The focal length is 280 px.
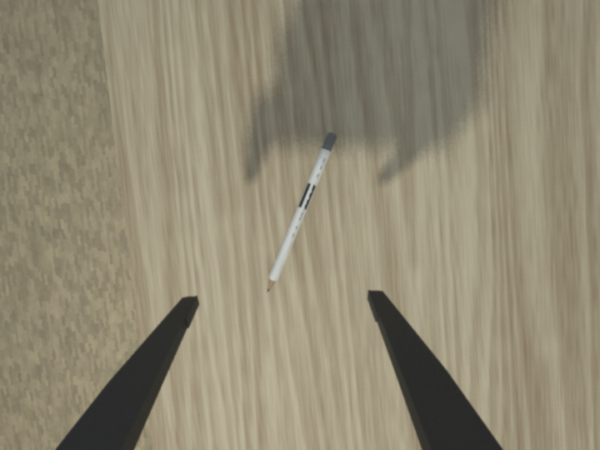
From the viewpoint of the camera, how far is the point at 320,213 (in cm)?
24.3

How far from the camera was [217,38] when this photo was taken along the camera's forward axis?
238 millimetres

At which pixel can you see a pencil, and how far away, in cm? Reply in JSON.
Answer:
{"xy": [302, 208], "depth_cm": 23.6}

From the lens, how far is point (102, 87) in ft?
3.637

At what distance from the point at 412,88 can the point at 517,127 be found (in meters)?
0.093

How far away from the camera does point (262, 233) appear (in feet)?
0.808

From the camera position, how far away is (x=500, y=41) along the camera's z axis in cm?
22.9

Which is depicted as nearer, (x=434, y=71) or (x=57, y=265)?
(x=434, y=71)

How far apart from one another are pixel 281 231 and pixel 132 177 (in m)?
0.140

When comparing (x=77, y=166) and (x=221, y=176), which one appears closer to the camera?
(x=221, y=176)

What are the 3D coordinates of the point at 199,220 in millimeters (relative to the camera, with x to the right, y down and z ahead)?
(-89, -4, 248)

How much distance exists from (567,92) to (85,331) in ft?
5.114

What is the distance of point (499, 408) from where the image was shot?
247 mm

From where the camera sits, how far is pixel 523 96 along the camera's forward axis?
0.231m

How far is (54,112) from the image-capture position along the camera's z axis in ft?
3.681

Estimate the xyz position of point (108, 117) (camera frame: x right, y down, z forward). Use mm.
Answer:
(-761, -429, 1114)

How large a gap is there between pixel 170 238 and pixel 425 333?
0.240 meters
